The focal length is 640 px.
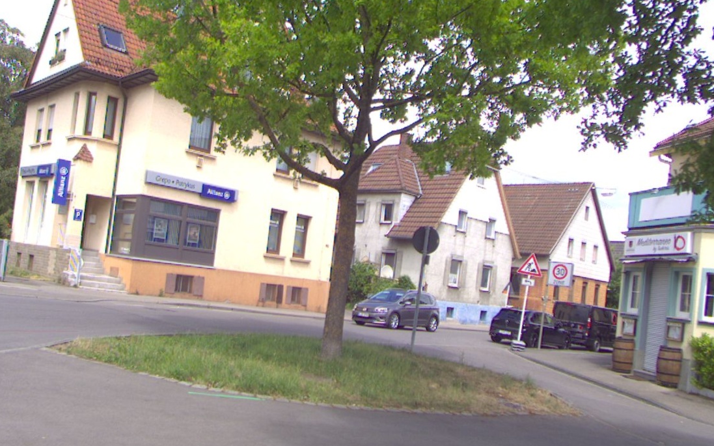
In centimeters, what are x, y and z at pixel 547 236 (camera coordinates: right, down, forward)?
(1269, 88, 4404)

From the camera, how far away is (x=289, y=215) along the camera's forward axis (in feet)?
88.8

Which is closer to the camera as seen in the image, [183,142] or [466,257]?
[183,142]

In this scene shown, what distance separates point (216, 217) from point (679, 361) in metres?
18.0

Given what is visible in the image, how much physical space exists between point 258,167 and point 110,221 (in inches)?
242

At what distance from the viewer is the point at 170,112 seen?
23.0 meters

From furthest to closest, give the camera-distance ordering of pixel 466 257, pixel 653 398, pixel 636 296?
pixel 466 257 > pixel 636 296 > pixel 653 398

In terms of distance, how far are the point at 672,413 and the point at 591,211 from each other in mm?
35182

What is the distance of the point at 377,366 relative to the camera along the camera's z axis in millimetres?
10991

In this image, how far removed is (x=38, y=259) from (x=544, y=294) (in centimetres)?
3112

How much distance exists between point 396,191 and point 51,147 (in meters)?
18.0

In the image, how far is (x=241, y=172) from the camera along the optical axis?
83.0ft

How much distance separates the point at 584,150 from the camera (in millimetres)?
7392

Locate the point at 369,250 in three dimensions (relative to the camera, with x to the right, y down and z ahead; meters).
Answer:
(0.65, 1.54, 36.91)

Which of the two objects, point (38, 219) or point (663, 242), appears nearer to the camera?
point (663, 242)

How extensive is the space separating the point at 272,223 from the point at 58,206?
8468mm

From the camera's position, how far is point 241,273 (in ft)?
83.0

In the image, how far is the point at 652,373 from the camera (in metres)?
17.6

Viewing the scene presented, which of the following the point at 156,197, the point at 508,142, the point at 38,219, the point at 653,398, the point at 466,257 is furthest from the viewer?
the point at 466,257

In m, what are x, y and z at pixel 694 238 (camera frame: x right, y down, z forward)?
(8.39, 0.39, 16.64)

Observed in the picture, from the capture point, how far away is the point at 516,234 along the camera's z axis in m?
45.7

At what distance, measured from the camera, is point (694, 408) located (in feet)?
45.8
